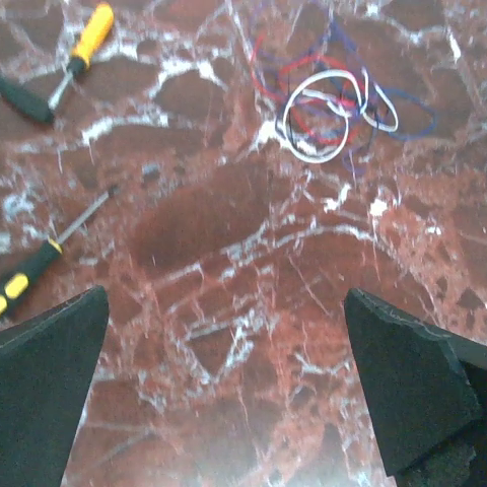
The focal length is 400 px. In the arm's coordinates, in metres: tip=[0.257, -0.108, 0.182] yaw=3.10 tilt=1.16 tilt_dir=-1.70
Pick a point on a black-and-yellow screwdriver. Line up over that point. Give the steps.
Black-and-yellow screwdriver: pixel (14, 289)
Spot straight below the gripper: (178, 328)
Offset right in the picture ≈ -0.125 m
Offset up in the picture ≈ 0.027 m
Picture right, in the arm's axes = (cos(yaw), sin(yaw)) = (cos(3.10), sin(3.10)) = (-0.999, 0.042)
Picture up, in the arm's axes = (-sin(yaw), cos(yaw)) = (-0.042, -0.999)
Move = offset right × picture right + offset up × picture up = -0.125 × (-0.999, 0.042) + 0.027 × (-0.042, -0.999) = (0.124, -0.032) m
Goal = tip + move = (0.257, -0.108) + (0.124, -0.032) = (0.381, -0.140) m
Length of the move = √(0.124² + (-0.032)²) = 0.128 m
Lined up already (within 0.02 m)? 0.128 ≥ 0.02, so no
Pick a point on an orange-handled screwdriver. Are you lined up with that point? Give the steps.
Orange-handled screwdriver: pixel (89, 35)
Spot straight below the gripper: (178, 328)
Offset right in the picture ≈ -0.095 m
Offset up in the picture ≈ 0.280 m
Picture right, in the arm's axes = (cos(yaw), sin(yaw)) = (cos(3.10), sin(3.10)) = (-0.999, 0.042)
Picture up, in the arm's axes = (-sin(yaw), cos(yaw)) = (-0.042, -0.999)
Move = offset right × picture right + offset up × picture up = -0.095 × (-0.999, 0.042) + 0.280 × (-0.042, -0.999) = (0.083, -0.284) m
Goal = tip + move = (0.257, -0.108) + (0.083, -0.284) = (0.340, -0.392) m
Length of the move = √(0.083² + (-0.284)²) = 0.296 m
Lined up (within 0.02 m)? 0.296 ≥ 0.02, so no
